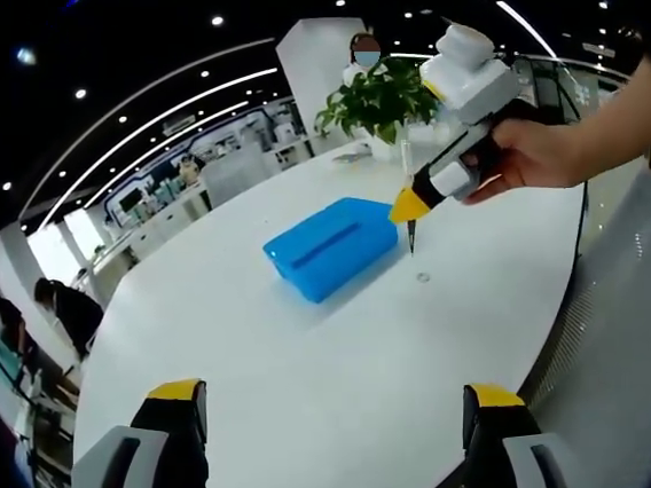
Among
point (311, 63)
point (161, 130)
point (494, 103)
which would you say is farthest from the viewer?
point (161, 130)

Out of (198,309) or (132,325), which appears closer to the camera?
(198,309)

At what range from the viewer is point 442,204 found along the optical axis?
39.6 cm

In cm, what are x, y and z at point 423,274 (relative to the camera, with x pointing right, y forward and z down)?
(11.7, 27.2, 3.5)

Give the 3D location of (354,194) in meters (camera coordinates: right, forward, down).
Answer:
(0.068, 0.563, -0.119)

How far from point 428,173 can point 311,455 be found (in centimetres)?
26.2

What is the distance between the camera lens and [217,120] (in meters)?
4.23

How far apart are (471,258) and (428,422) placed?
20.5 centimetres

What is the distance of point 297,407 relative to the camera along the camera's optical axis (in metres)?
0.18

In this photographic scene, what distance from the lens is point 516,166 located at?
0.539ft

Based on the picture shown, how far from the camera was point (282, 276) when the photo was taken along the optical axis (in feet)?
1.21

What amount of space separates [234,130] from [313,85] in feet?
7.75

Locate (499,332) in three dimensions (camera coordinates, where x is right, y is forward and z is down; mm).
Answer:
(161, 170, 79)

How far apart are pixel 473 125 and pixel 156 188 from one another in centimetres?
561.7

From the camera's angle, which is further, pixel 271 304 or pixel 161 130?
pixel 161 130

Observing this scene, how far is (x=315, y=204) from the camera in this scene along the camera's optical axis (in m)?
0.59

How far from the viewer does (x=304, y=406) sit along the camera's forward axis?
0.18 m

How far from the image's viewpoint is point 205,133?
167.88 inches

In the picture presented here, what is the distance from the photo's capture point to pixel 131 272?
0.83 m

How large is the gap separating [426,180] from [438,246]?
0.14 m

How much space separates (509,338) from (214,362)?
0.33m

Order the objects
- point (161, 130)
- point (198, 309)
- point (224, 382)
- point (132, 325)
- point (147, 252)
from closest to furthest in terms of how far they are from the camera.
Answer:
1. point (224, 382)
2. point (198, 309)
3. point (132, 325)
4. point (147, 252)
5. point (161, 130)
